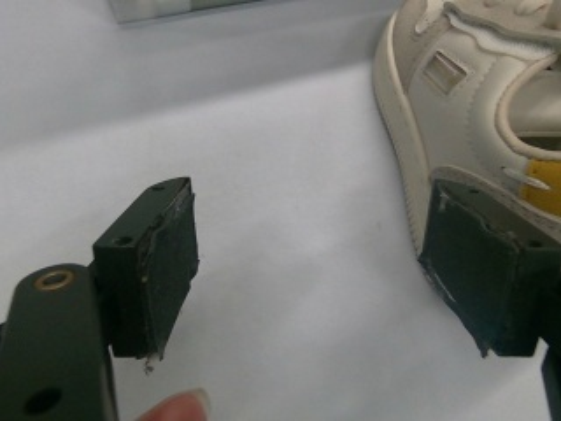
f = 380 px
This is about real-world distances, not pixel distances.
The point at <333, 363> lies at a distance from the point at <405, 360> of about 1 in.
The point at <474, 46> lies at a distance from the point at <71, 86> of about 6 in.
The point at <13, 92> lies at a distance from the point at <155, 213> of about 5 in.
Relative to the camera, the point at <381, 362> sits at a depth of 5 in.
